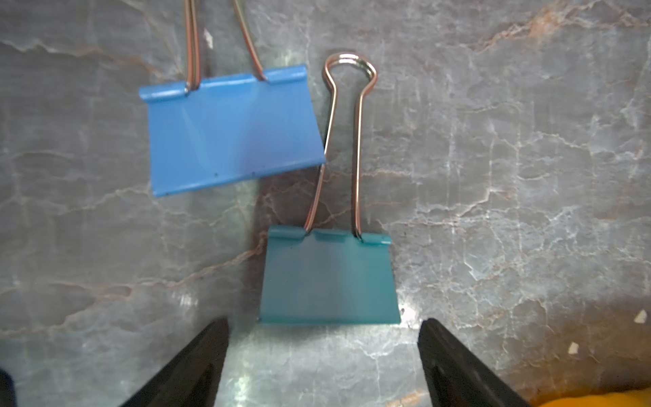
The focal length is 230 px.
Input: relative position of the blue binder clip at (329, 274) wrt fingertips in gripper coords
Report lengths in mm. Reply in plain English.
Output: The move is 2 mm right, 26 mm up and 3 mm forward.
